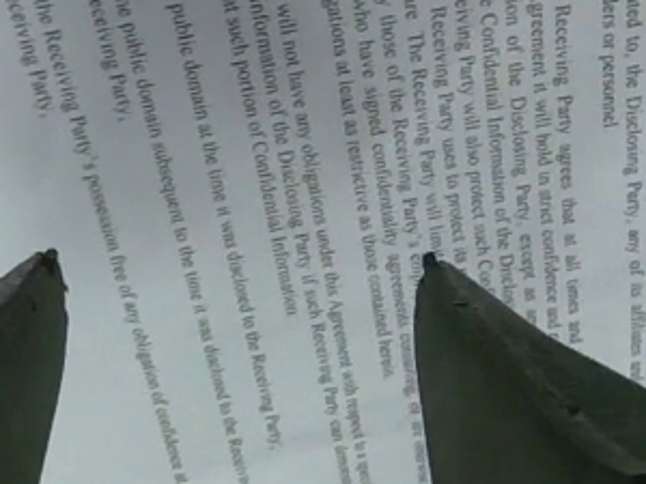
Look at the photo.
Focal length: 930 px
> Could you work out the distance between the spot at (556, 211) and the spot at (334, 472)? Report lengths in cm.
7.6 centimetres
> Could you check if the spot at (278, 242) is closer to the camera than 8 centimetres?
no
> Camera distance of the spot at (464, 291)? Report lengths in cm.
12.9 centimetres
